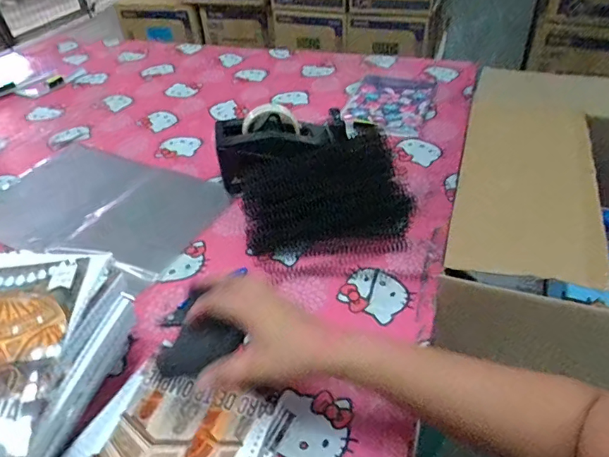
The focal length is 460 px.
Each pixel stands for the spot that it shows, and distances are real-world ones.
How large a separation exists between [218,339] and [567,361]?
439 millimetres

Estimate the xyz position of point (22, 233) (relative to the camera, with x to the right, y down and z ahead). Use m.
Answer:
(-0.421, 0.008, 0.690)

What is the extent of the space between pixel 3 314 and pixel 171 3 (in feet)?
6.547

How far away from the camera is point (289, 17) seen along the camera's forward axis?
6.170 feet

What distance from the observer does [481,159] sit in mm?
975

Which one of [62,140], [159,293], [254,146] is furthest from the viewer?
[62,140]

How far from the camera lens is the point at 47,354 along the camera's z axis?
15.31 inches

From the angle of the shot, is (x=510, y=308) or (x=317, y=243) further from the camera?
(x=317, y=243)

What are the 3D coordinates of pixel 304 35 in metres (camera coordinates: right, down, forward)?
(-0.001, -0.793, 1.905)

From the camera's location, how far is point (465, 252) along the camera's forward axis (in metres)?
1.188

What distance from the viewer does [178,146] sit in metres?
0.851

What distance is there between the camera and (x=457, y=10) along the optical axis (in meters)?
1.897

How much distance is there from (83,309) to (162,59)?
3.084 feet

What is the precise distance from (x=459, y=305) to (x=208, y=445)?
1.110 ft

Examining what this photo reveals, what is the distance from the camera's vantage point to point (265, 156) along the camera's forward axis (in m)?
0.691

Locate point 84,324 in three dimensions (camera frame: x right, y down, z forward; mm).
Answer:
(-202, 88, 425)

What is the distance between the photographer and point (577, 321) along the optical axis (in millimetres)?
497

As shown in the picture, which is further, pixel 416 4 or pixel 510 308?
pixel 416 4

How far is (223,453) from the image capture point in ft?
1.332

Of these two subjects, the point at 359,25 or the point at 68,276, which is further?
the point at 359,25

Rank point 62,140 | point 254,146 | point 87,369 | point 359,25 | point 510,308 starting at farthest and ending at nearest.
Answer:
1. point 359,25
2. point 62,140
3. point 254,146
4. point 510,308
5. point 87,369

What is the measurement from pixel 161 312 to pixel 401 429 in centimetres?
31.1

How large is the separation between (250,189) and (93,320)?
315 mm
